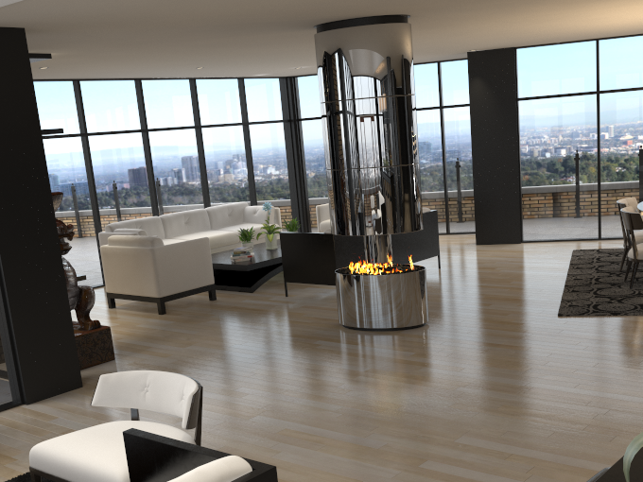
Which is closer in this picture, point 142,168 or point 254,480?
point 254,480

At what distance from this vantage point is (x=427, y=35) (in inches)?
363

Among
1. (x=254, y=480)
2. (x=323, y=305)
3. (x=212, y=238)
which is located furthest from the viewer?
(x=212, y=238)

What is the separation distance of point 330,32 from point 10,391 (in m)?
3.95

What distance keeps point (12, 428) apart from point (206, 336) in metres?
2.49

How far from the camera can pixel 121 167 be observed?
11.8 m

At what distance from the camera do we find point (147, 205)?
1215 centimetres

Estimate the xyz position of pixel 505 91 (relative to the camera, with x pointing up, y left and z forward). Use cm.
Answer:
(209, -258, 1187)

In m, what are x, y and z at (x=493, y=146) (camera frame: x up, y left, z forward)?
(1.33, -2.45, 12.04)

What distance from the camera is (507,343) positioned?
6.83 m

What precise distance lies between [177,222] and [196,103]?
1906mm

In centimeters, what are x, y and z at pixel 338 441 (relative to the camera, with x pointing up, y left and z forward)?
(-122, -10, 497)

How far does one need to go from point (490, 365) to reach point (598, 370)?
0.80 m

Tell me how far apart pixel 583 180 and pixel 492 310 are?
14.8 feet

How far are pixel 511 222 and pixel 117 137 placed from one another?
5665 mm

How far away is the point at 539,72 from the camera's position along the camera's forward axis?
38.7 feet

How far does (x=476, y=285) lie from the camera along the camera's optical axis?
933 centimetres

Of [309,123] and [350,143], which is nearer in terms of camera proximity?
[350,143]

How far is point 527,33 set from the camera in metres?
9.92

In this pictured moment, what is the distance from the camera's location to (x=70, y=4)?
5.46 meters

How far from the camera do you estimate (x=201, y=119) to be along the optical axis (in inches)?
508

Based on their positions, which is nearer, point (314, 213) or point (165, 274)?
point (165, 274)

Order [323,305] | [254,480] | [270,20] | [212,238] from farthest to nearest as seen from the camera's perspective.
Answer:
[212,238] > [323,305] > [270,20] > [254,480]
